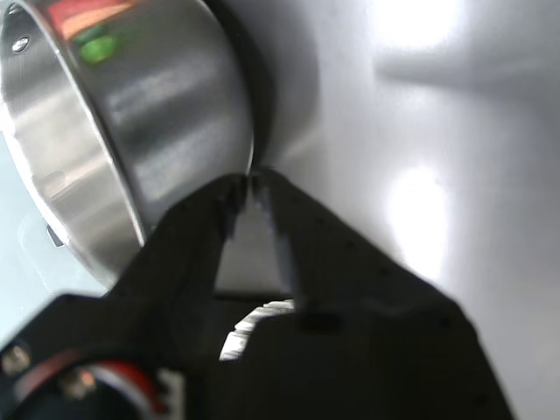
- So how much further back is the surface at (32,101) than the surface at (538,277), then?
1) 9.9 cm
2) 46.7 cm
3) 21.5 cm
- 1)
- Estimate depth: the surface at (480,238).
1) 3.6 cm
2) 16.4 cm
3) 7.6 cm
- 2)
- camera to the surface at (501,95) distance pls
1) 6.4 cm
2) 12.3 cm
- 2)
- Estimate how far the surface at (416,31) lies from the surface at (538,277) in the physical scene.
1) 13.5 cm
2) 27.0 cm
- 1)
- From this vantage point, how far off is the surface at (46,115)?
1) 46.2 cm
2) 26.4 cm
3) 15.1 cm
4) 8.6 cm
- 2)
